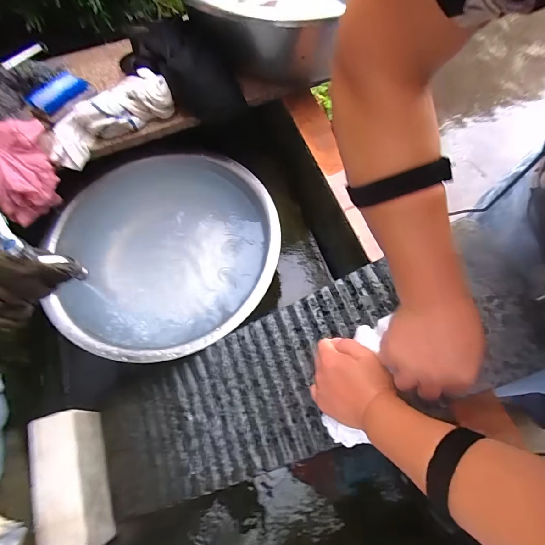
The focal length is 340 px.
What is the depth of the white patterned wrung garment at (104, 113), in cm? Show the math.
Edges: (50, 155), (167, 83)
Physical span ≈ 24.7 cm
Apparent span = √((167 − 50)² + (155 − 83)²) = 137 px
Depth = focal length × physical span / apparent span = 340 × 24.7 / 137 = 61.3 cm
